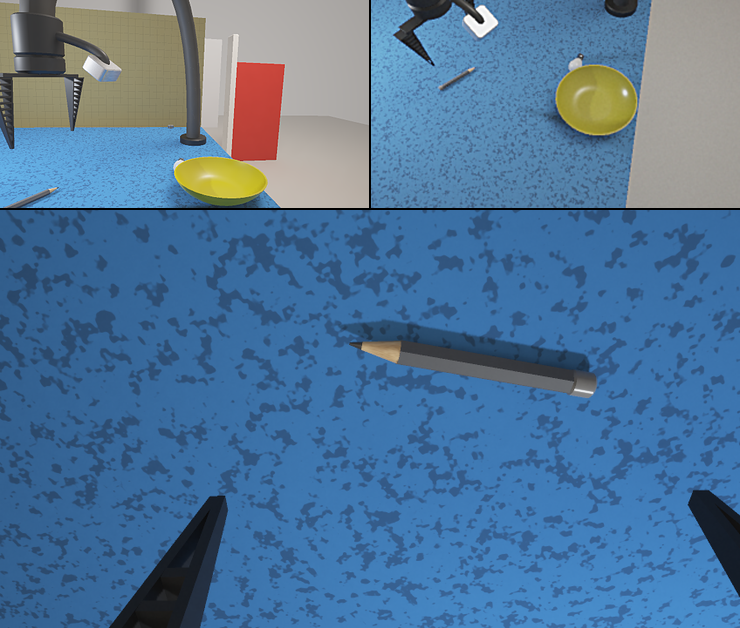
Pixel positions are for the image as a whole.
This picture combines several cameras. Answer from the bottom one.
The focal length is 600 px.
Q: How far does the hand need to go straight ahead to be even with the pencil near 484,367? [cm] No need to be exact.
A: 10 cm
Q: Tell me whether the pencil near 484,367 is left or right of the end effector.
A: right
